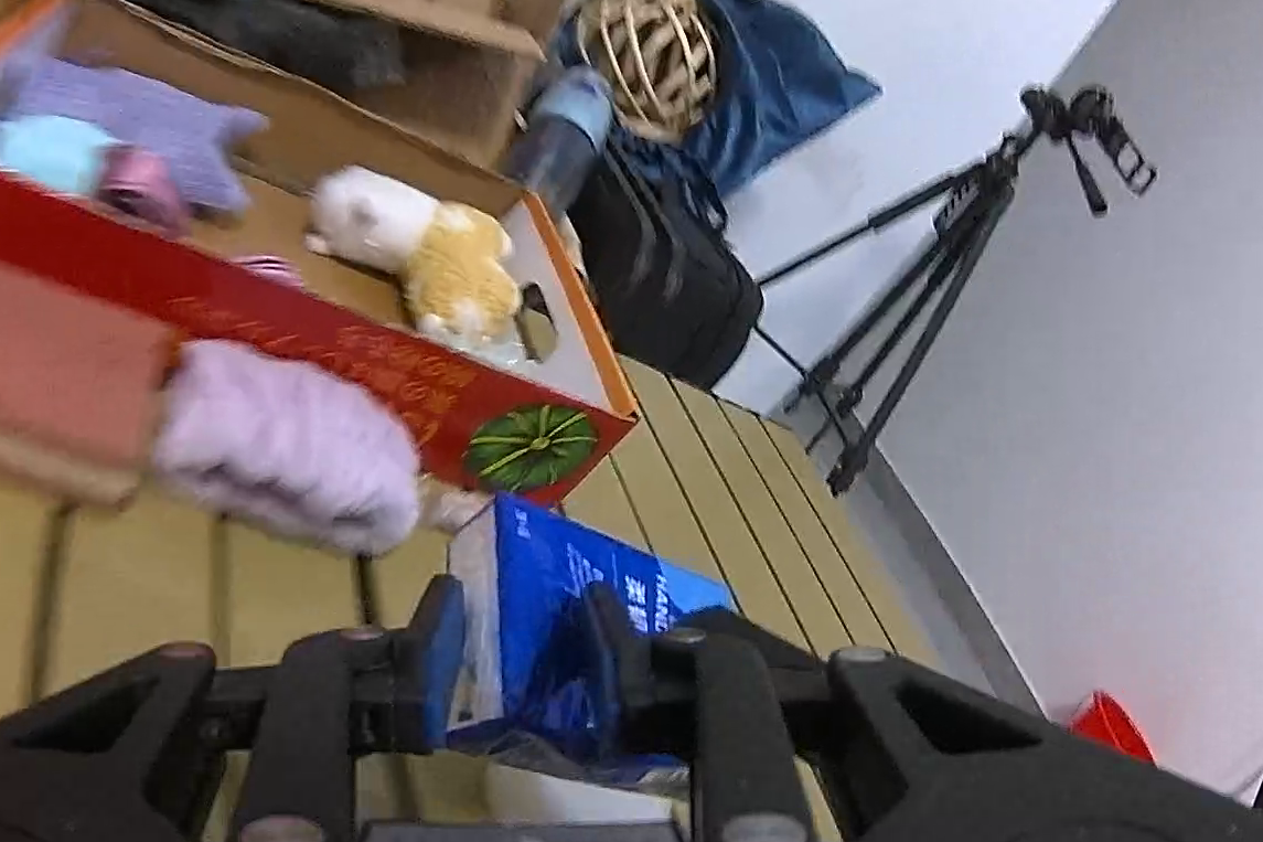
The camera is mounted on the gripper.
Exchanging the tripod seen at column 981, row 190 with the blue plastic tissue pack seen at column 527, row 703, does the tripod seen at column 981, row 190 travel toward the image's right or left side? Left.
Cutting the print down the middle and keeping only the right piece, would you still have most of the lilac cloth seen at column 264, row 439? No.
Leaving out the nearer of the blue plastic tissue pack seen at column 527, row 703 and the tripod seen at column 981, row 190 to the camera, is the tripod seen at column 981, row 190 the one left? Yes.
